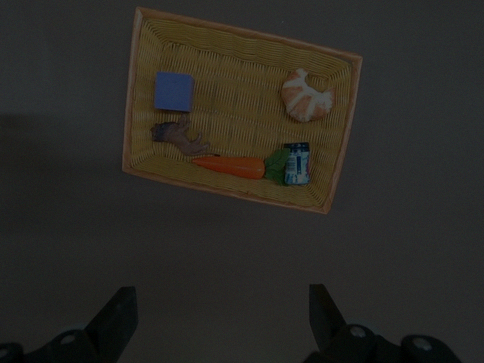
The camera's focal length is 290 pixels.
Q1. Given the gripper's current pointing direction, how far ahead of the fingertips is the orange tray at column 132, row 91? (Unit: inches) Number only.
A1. 14.3

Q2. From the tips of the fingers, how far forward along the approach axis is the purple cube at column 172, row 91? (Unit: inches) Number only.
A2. 14.5

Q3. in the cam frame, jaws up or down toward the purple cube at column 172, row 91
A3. up

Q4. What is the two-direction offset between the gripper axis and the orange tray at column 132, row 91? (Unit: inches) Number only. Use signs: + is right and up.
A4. -7.0, 7.0

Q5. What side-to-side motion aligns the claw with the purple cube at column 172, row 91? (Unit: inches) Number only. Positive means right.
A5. -4.3

